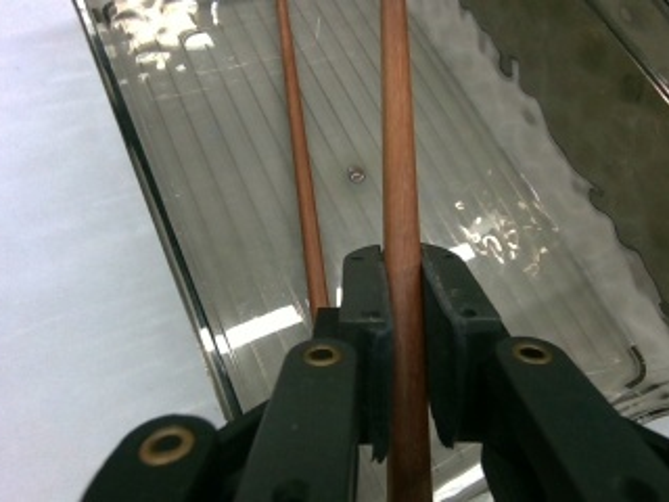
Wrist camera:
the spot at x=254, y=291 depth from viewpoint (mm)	173
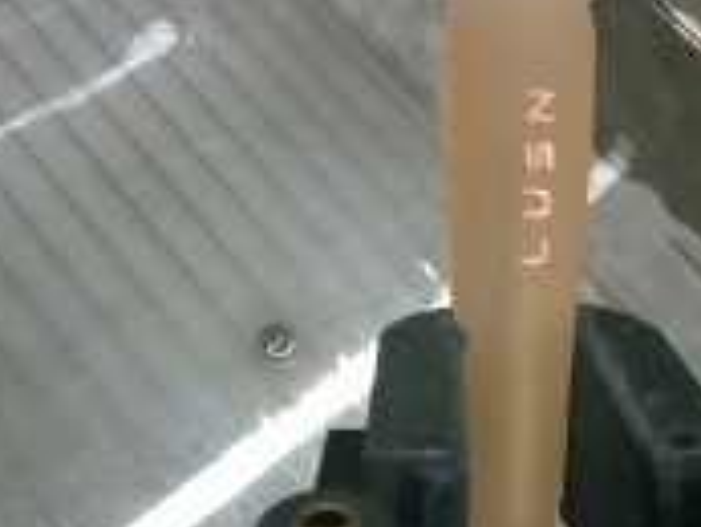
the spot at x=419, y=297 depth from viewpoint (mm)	209
